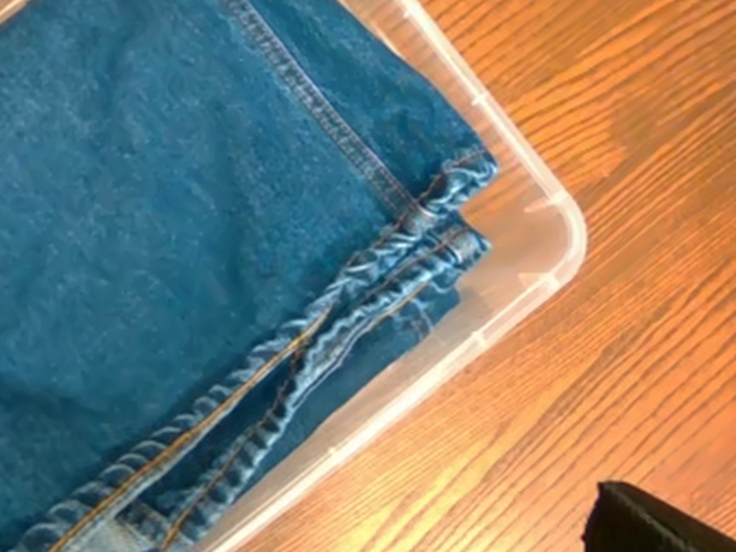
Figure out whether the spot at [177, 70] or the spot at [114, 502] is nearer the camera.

The spot at [114, 502]

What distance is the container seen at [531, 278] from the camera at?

Approx. 33.5 cm

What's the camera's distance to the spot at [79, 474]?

Approx. 27.9 cm

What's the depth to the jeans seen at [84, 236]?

Approx. 30.2 cm

